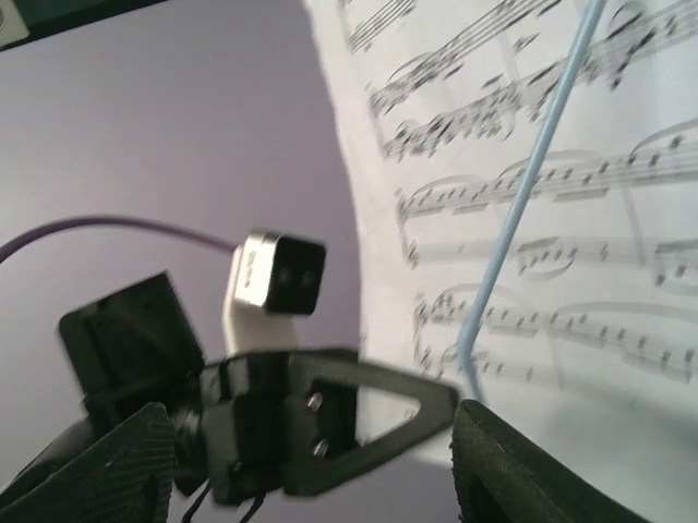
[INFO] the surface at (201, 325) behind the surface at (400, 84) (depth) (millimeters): 452
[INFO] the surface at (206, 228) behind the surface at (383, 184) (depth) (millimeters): 435
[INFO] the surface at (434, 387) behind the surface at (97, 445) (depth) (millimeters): 123
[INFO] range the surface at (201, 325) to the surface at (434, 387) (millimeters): 496
